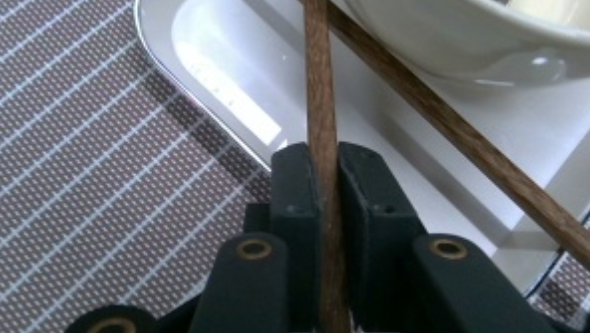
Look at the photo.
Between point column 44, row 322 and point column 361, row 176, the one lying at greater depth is point column 44, row 322.
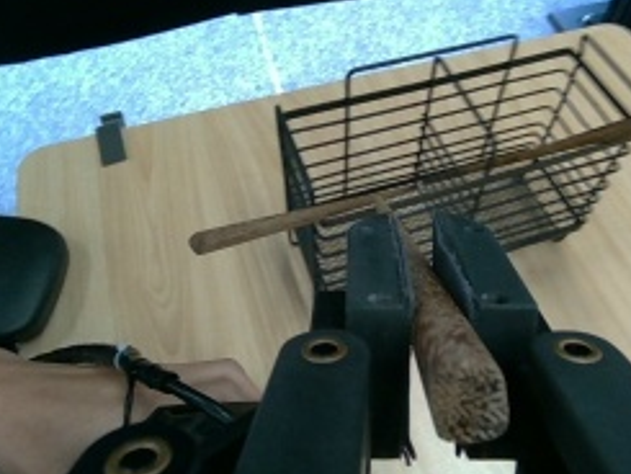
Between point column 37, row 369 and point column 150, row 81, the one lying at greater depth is point column 150, row 81.
